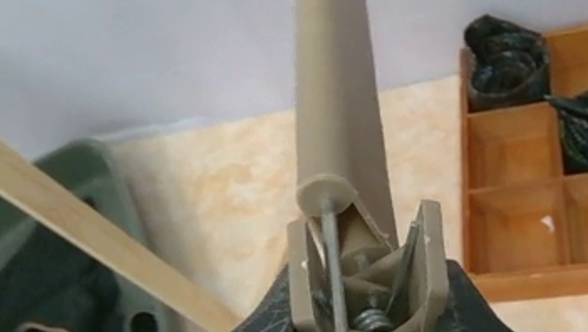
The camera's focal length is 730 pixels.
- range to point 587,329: 568mm
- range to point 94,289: 785mm
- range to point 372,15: 726mm
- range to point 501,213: 646mm
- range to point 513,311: 606mm
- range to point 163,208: 850mm
